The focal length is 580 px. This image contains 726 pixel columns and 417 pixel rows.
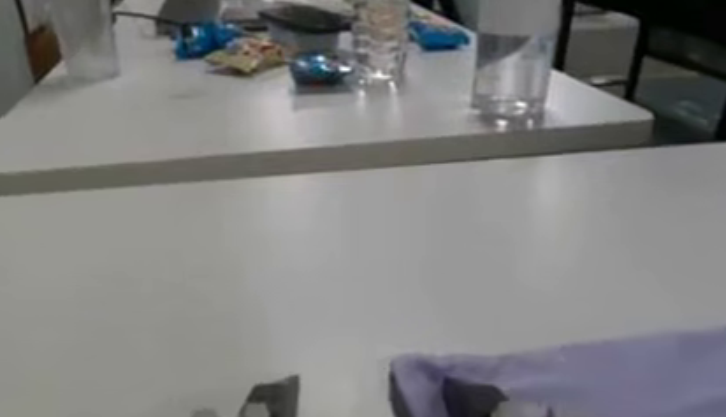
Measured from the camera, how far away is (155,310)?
0.891 ft

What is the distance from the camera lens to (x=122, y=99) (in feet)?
1.932

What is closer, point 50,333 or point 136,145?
point 50,333

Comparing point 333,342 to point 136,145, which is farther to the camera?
point 136,145

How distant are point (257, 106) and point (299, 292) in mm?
315

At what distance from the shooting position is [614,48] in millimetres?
3856

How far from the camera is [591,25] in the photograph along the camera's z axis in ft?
13.474

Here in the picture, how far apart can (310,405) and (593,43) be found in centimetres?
414.1

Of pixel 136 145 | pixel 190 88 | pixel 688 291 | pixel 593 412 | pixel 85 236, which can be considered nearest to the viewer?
pixel 593 412

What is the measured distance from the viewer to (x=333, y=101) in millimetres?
575

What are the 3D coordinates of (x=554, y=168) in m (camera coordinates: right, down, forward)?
(0.138, -0.028, 0.427)

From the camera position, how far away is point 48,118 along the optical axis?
1.742 ft

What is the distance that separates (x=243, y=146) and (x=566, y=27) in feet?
9.491

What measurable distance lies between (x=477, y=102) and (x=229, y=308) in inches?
13.67

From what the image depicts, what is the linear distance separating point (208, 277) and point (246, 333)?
0.053 meters

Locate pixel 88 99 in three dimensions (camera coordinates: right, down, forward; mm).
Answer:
(-280, -110, 588)

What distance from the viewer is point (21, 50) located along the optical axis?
94.20 inches

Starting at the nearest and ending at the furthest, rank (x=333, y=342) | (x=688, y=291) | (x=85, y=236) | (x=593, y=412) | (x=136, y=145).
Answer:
(x=593, y=412) → (x=333, y=342) → (x=688, y=291) → (x=85, y=236) → (x=136, y=145)

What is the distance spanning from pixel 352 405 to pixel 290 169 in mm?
270

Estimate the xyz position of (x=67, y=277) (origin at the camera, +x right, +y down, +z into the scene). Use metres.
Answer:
(-0.155, 0.036, 0.296)

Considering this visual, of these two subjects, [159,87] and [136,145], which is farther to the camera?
[159,87]

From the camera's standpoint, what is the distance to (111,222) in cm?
34.9

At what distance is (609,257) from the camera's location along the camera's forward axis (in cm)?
31.9
